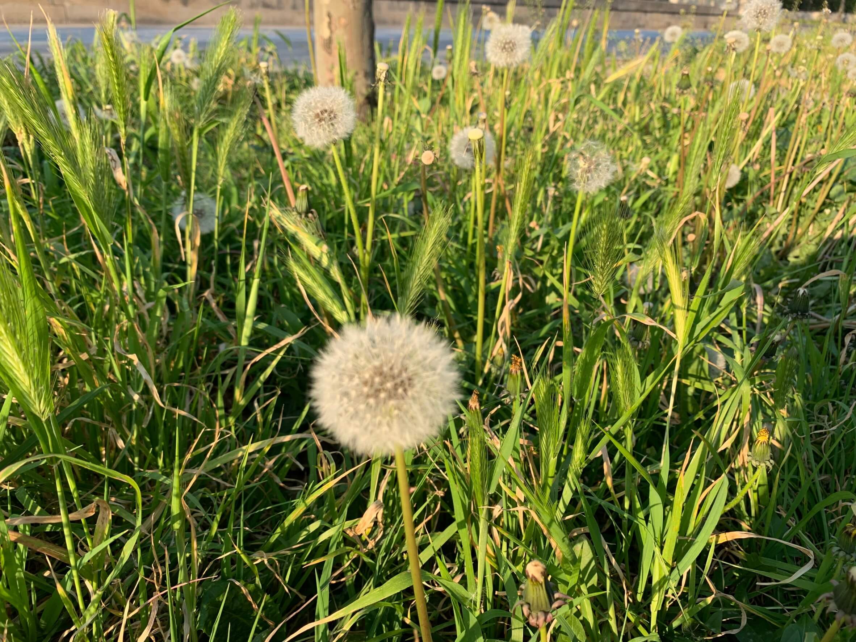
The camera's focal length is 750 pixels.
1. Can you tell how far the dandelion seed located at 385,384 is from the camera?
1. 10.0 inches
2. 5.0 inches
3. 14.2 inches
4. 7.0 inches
1
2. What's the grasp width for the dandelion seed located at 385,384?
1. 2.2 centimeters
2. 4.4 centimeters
2
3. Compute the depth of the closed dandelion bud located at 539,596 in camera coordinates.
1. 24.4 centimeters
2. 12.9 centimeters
1
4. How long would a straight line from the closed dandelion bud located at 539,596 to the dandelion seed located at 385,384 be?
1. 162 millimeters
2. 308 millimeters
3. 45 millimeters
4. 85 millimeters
4
